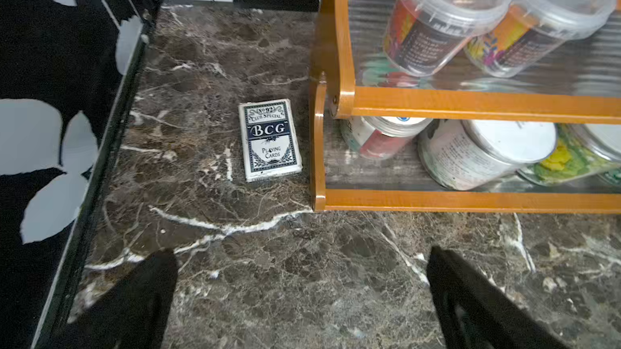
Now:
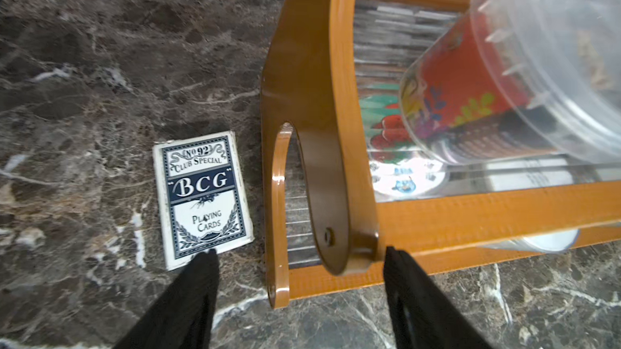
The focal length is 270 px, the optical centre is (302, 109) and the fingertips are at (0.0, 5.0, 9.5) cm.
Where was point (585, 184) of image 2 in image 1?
[527, 94]
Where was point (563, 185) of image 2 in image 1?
[507, 96]
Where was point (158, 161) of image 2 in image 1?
[241, 114]
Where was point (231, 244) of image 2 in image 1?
[286, 169]
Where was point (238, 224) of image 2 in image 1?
[291, 156]
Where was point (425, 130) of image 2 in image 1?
[394, 51]
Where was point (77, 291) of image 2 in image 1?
[193, 189]
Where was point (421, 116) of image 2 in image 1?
[391, 45]
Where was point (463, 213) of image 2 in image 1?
[420, 99]
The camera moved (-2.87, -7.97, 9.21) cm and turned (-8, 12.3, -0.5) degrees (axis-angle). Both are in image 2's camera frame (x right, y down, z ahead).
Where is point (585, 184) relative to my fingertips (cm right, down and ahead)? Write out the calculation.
Match in image 1: (527, 94)
Lens distortion: small
Without the rotation = (527, 94) rotated by (8, -12.3, 0.5) degrees = (445, 62)
Shift in x = 445 − 585 = -140 px
Pixels from centre = 445 − 302 = 143 px
Depth = (focal length × move right − pixels from centre × move ahead) / shift = (270 × (-2.87) − 143 × 9.21) / (-140) = (-774.9 − 1317.03) / (-140) = -2091.93 / (-140) = 14.9 cm
Right of the camera ≈ 15.8 cm
Down from the camera ≈ 3.9 cm
Offset = (right, down, depth) − fingertips = (15.8, 3.9, 14.9) − (0.0, 5.0, 9.5) = (15.8, -1.1, 5.4) cm
Is that point where the fingertips would close? no
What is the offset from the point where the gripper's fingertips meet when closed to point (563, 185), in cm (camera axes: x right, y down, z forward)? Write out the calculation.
Match in image 1: (507, 96)
Lens distortion: small
Without the rotation = (507, 96) rotated by (8, -12.3, 0.5) degrees = (430, 63)
Shift in x = 430 − 563 = -133 px
Pixels from centre = 430 − 302 = 128 px
Depth = (focal length × move right − pixels from centre × move ahead) / shift = (270 × (-2.87) − 128 × 9.21) / (-133) = (-774.9 − 1178.88) / (-133) = -1953.78 / (-133) = 14.7 cm
Right of the camera ≈ 14.3 cm
Down from the camera ≈ 3.9 cm
Offset = (right, down, depth) − fingertips = (14.3, 3.9, 14.7) − (0.0, 5.0, 9.5) = (14.3, -1.1, 5.2) cm
Is that point where the fingertips would close? no
